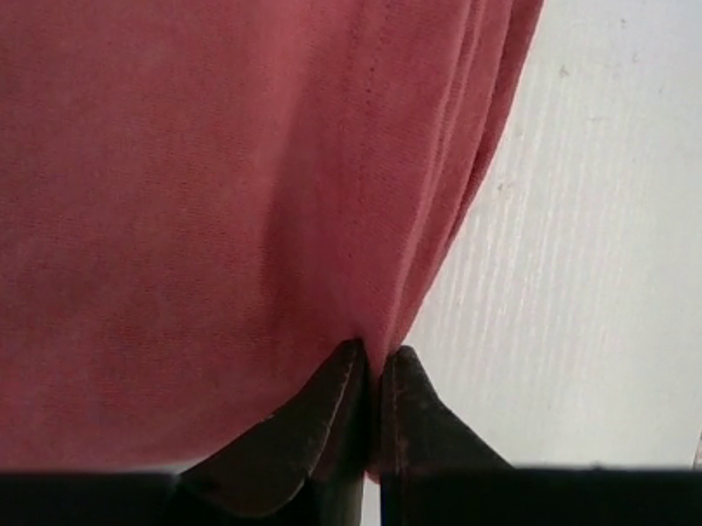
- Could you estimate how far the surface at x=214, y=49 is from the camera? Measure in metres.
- It's roughly 0.136 m from the lens.
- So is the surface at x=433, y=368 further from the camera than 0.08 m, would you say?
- yes
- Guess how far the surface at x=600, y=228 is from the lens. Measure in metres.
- Roughly 0.196 m.
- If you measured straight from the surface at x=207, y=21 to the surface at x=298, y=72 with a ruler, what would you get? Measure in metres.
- Estimated: 0.021 m.
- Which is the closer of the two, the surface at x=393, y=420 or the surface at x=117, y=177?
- It's the surface at x=393, y=420.
